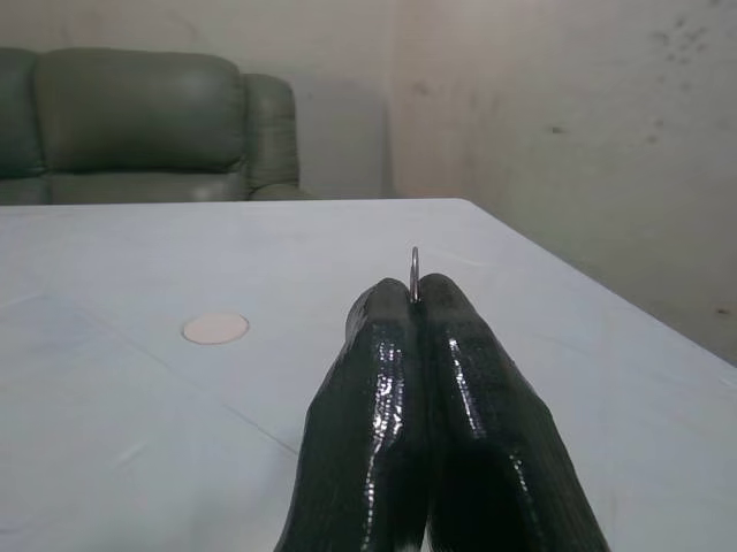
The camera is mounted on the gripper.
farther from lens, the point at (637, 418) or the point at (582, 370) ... the point at (582, 370)
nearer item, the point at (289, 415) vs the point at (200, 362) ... the point at (289, 415)
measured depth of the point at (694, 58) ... 621 millimeters
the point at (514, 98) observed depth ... 959 millimeters
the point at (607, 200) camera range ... 783 millimeters
